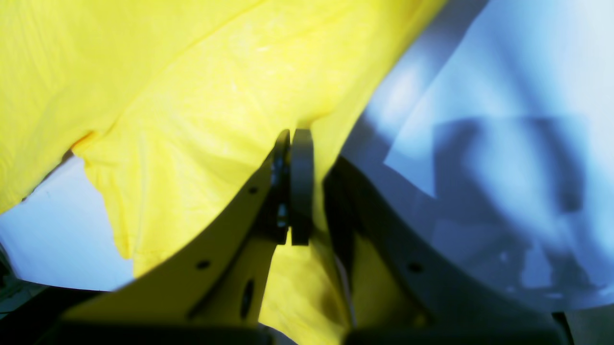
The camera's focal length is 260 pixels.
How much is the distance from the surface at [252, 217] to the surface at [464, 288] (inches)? 2.1 in
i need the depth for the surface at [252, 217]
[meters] 0.073 m
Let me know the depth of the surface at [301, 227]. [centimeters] 9.1 cm
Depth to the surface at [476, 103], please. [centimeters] 9.5 cm
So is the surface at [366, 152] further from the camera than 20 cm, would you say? no
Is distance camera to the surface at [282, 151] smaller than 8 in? yes
